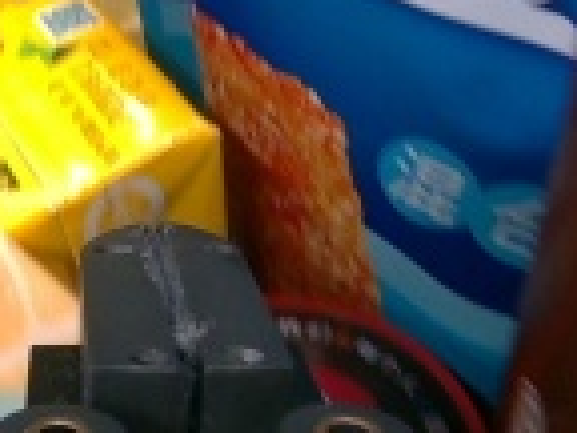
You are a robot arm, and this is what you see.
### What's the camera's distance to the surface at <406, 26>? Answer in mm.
around 125 mm

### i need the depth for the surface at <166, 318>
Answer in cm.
around 8.9 cm

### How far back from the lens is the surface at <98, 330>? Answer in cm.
around 8.5 cm

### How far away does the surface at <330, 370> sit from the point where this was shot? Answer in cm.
around 14.4 cm

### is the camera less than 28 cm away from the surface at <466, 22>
yes

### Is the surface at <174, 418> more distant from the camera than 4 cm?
yes

